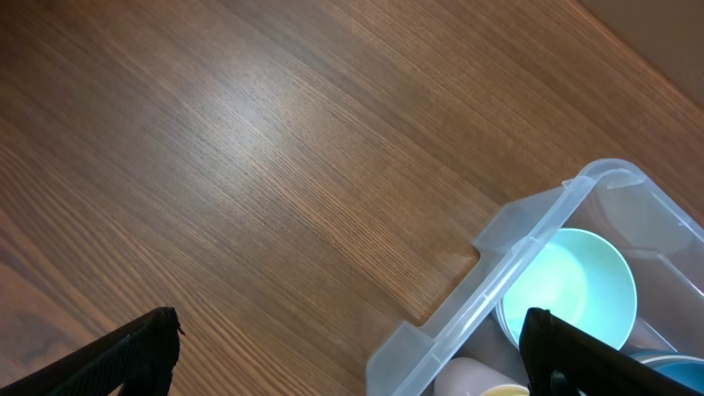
the mint green bowl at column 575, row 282 forward distance from tips along the gripper's pointing direction ... 8.0 inches
the container at column 609, row 202 approach depth from the gripper tips ... 6.9 inches
the container at column 609, row 202 side relative to gripper (left/right) ... Right
required lateral move for the mint green bowl ... Right
